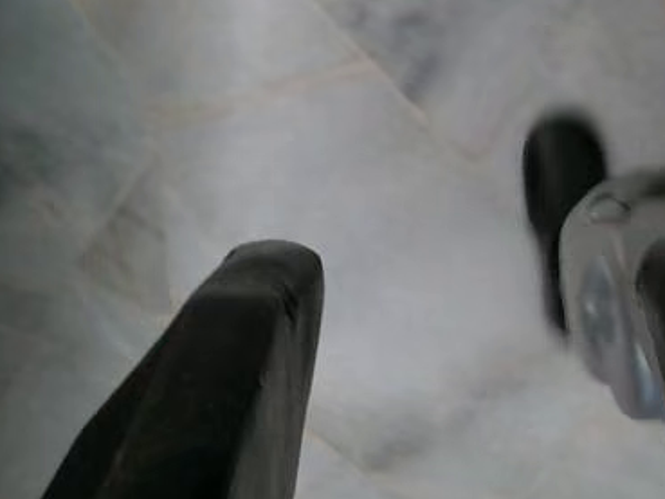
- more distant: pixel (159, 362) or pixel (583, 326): Pixel (583, 326)
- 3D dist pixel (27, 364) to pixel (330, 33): 0.400 metres
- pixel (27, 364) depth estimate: 0.695 metres
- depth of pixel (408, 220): 0.608 metres
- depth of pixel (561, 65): 0.568 metres
